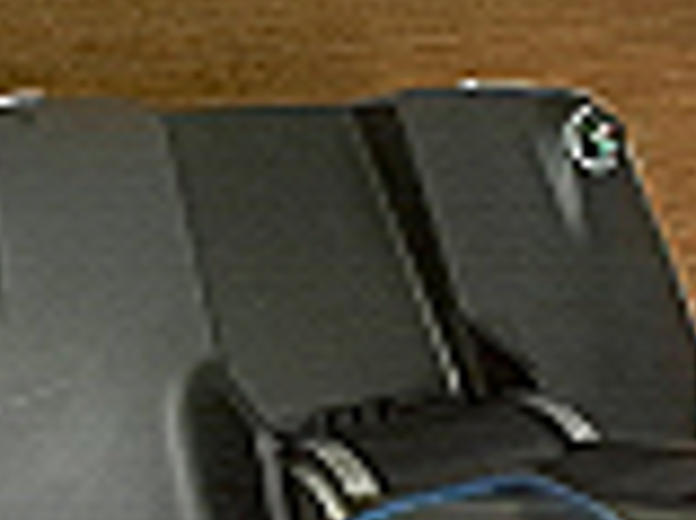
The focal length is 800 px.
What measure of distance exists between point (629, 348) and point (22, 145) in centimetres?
47.5

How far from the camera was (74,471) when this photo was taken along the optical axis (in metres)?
0.415

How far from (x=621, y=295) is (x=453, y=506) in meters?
0.360

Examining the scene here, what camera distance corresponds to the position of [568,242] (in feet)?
2.167

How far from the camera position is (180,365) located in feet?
1.515

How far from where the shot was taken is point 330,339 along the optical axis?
0.553m

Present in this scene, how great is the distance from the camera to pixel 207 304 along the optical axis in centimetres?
48.6

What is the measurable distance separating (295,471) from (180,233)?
165 millimetres

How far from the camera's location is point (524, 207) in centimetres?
64.9

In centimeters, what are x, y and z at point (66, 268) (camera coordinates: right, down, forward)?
(-16.5, 0.5, 45.0)

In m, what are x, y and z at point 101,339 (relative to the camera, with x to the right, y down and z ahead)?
(-0.143, 0.046, 0.446)

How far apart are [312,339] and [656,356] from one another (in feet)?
0.949

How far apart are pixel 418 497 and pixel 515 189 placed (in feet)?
1.104

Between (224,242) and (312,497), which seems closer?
(312,497)

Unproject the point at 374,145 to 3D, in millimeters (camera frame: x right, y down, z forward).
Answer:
(18, -89, 635)

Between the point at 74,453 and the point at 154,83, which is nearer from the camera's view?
the point at 74,453

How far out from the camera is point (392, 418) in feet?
1.617

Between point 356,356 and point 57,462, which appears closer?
point 57,462

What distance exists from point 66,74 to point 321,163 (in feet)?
0.670

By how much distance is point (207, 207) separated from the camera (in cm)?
55.1

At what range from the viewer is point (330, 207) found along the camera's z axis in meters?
0.602
